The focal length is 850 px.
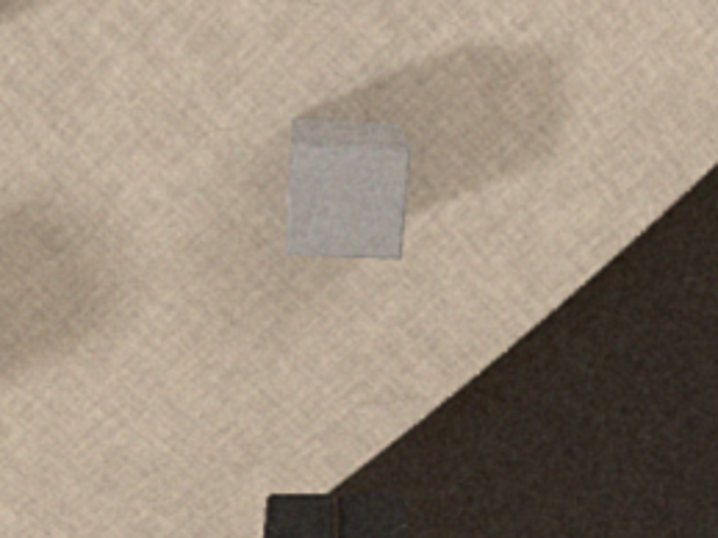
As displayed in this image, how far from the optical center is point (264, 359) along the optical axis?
15.23 inches

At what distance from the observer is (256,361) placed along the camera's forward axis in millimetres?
387

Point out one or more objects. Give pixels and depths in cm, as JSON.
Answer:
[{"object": "cube", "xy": [347, 189], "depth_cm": 31.4}]

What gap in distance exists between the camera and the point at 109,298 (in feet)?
1.216

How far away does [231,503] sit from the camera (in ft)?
1.363

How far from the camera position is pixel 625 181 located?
368 millimetres
